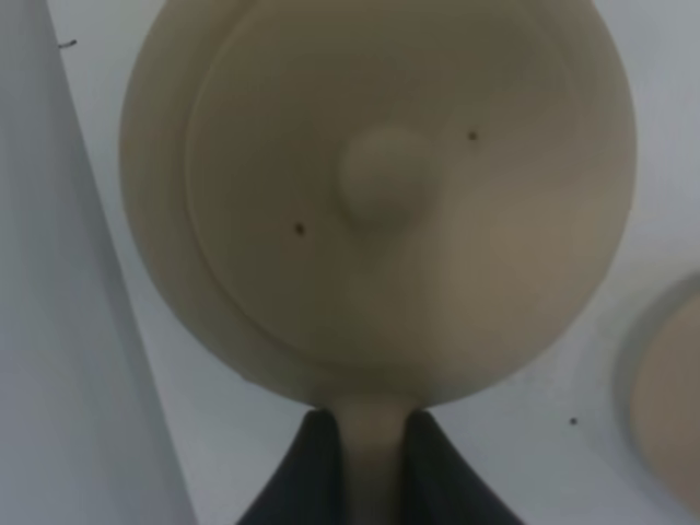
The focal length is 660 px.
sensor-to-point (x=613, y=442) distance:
26.3 centimeters
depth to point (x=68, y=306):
32.8 centimeters
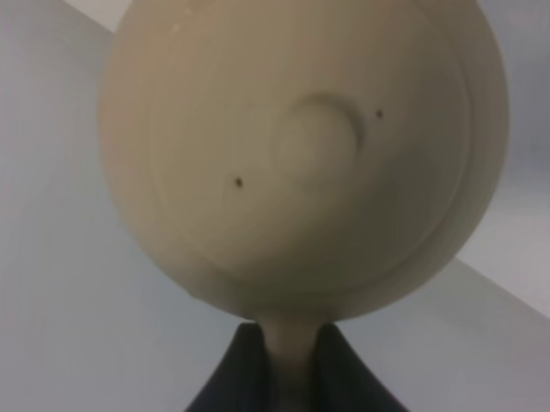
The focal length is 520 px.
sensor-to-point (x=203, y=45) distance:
10.0 centimeters
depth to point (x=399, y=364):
29.0 centimeters
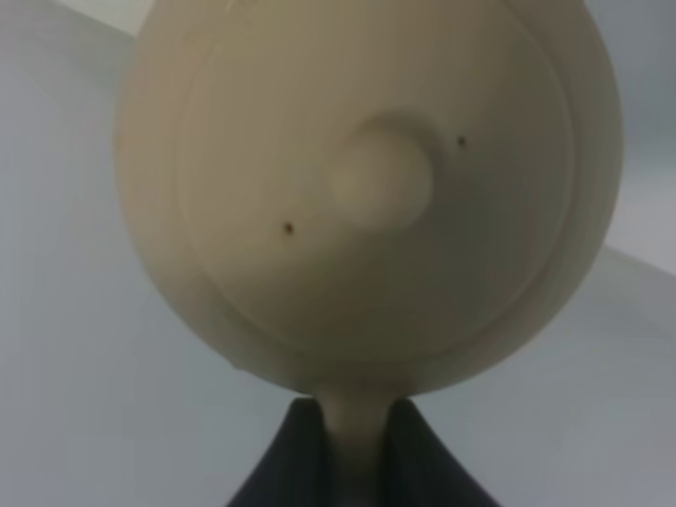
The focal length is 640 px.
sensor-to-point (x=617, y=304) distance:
27.2 centimeters
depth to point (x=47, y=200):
30.2 centimeters
